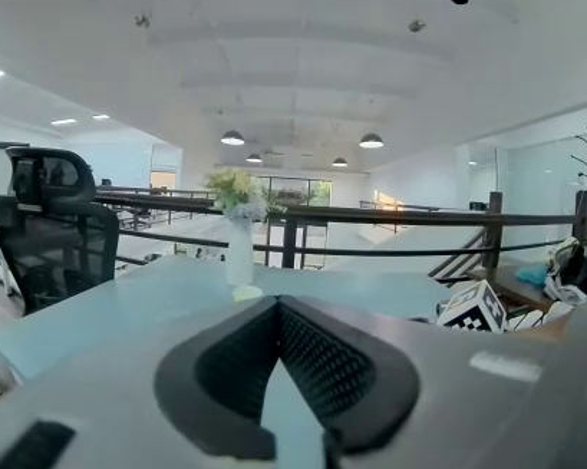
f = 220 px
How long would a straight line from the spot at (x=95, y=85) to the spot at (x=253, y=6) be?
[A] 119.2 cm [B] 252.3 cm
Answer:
[B] 252.3 cm
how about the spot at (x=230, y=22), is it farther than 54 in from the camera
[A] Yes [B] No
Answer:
[A] Yes
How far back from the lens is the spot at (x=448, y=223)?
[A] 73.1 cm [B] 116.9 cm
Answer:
[B] 116.9 cm
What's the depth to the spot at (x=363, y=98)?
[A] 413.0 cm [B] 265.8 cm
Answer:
[A] 413.0 cm
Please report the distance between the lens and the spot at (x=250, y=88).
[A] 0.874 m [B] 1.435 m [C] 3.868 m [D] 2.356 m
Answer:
[C] 3.868 m
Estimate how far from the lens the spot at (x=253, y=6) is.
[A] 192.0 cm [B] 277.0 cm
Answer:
[A] 192.0 cm
